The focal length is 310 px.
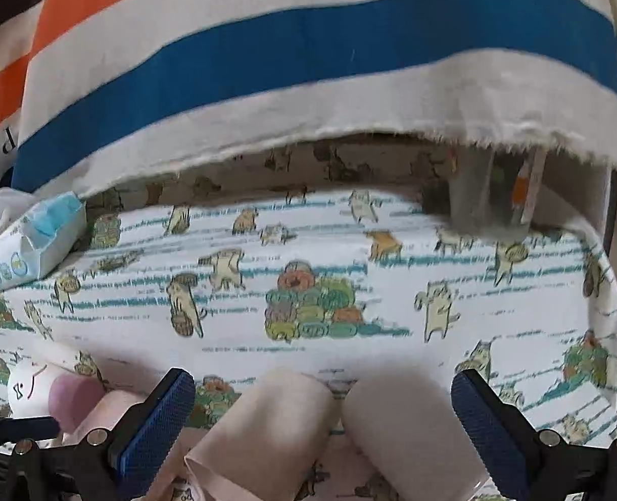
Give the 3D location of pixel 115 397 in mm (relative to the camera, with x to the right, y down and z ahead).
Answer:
(-144, 103, 177)

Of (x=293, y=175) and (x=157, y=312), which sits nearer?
(x=157, y=312)

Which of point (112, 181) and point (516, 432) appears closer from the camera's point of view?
point (516, 432)

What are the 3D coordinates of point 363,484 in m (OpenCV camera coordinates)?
(0.040, 0.173, 0.181)

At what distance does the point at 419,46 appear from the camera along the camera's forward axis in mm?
168

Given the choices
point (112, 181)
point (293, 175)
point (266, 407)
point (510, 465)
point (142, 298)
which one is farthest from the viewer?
point (293, 175)

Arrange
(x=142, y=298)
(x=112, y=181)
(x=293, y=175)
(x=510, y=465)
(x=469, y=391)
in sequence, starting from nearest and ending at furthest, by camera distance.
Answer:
(x=510, y=465) < (x=469, y=391) < (x=142, y=298) < (x=112, y=181) < (x=293, y=175)

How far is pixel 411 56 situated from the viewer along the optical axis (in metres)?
0.18

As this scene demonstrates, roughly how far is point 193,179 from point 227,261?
0.18 metres

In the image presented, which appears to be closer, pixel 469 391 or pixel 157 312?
pixel 469 391

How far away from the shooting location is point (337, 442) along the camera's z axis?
0.22 meters

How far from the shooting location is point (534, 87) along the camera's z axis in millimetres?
113

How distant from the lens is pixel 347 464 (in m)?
0.20

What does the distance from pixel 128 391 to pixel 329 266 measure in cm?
24.8

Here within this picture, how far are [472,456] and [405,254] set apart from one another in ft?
0.48

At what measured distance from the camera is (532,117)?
0.392ft

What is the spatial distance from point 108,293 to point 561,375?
445 mm

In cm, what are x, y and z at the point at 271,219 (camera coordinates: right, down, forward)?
(-3.4, -2.8, 28.4)

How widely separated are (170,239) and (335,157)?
0.663 ft

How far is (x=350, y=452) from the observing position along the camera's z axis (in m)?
0.21

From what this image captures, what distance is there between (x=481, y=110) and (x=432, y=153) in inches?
8.68

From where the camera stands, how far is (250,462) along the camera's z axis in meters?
0.15

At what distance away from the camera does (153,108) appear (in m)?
0.22
